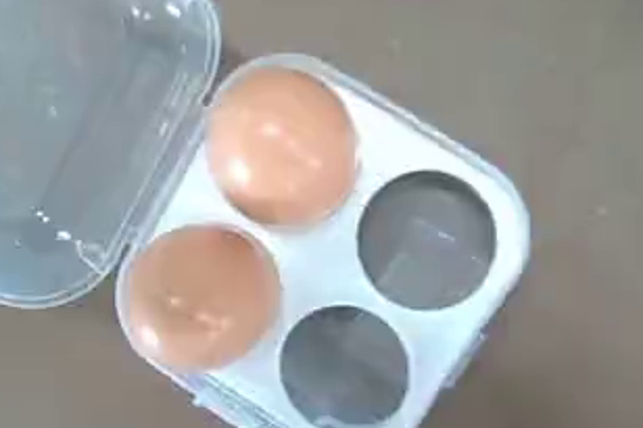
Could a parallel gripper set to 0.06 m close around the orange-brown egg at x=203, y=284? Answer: yes
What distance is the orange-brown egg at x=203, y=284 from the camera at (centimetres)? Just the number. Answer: 22.3
